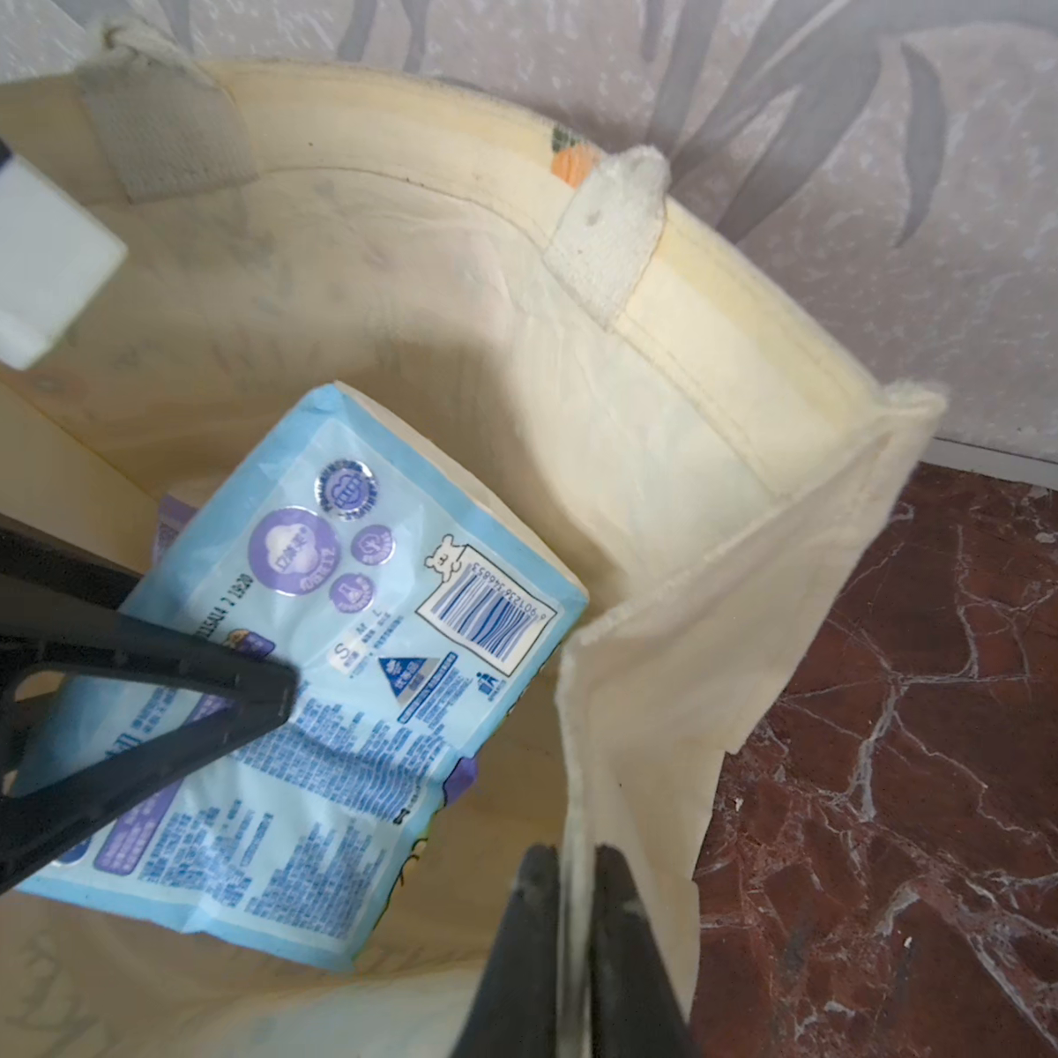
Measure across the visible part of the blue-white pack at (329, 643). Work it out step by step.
Real size ~ 14.5 cm
Edge pixels: (150, 921), (447, 462)
Apparent size = sqrt((447 - 150)**2 + (921 - 462)**2) = 547 px
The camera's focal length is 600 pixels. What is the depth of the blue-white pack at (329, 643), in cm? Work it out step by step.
Distance from the camera = focal length * real size / apparent size = 600 * 14.5 / 547 = 15.9 cm
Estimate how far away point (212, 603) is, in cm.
15.4
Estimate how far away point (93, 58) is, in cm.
16.6
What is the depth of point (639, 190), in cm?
14.7
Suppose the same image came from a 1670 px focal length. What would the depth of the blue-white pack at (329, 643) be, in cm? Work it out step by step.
Distance from the camera = focal length * real size / apparent size = 1670 * 14.5 / 547 = 44.3 cm
